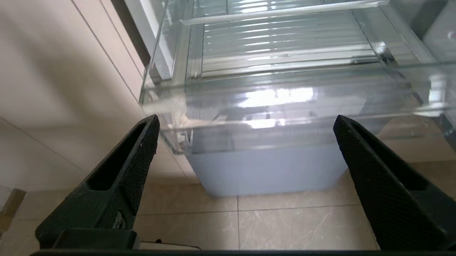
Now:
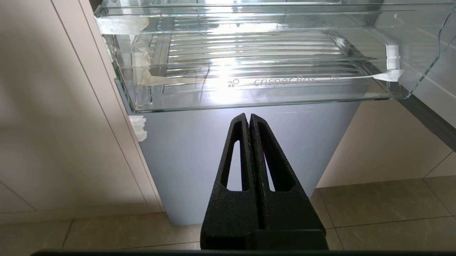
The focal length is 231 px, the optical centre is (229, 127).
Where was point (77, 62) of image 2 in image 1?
[118, 76]
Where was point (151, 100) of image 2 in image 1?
[189, 141]
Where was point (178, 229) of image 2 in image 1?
[215, 199]
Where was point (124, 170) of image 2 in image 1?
[165, 155]
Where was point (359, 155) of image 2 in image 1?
[396, 140]
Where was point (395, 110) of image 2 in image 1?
hidden
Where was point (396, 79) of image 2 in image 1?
[437, 115]
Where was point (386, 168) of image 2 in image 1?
[426, 151]
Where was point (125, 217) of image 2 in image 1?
[169, 187]
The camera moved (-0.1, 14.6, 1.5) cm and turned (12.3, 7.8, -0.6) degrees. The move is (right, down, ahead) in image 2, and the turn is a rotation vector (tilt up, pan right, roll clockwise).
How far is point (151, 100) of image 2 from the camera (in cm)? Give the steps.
In image 1: (189, 141)
Lens distortion: small
Without the rotation = (189, 141) rotated by (-12.3, -7.8, 0.6) degrees = (153, 193)
Disparity in y = 193 − 100 = 93 px
Pixels from centre = 193 − 127 = 66 px
Depth = (focal length × move down − pixels from centre × move ahead) / disparity = (231 × 14.6 − 66 × 1.5) / 93 = (3372.6 − 99) / 93 = 3273.6 / 93 = 35.2 cm
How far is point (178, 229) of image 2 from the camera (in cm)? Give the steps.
In image 1: (215, 199)
Lens distortion: small
Without the rotation = (215, 199) rotated by (-12.3, -7.8, 0.6) degrees = (179, 260)
Disparity in y = 260 − 229 = 31 px
Pixels from centre = 260 − 127 = 133 px
Depth = (focal length × move down − pixels from centre × move ahead) / disparity = (231 × 14.6 − 133 × 1.5) / 31 = (3372.6 − 199.5) / 31 = 3173.1 / 31 = 102.4 cm
